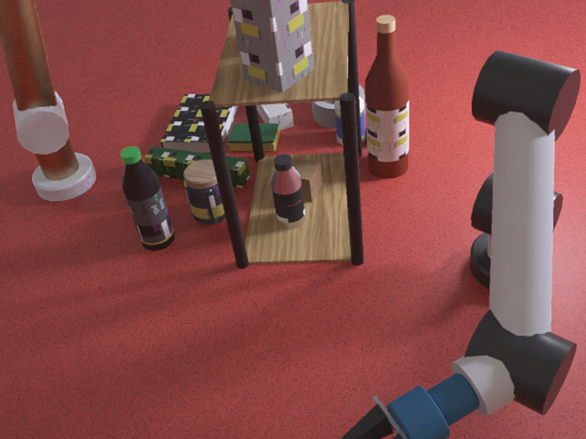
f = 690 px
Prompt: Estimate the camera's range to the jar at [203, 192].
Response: roughly 1.194 metres

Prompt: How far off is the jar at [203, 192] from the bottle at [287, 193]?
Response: roughly 0.150 metres

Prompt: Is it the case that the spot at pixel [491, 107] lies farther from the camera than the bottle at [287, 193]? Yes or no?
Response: no

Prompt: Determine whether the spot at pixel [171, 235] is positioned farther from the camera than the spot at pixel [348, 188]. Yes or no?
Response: yes

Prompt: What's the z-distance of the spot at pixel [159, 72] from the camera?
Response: roughly 1.680 metres

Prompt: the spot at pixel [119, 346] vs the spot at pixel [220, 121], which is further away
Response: the spot at pixel [220, 121]

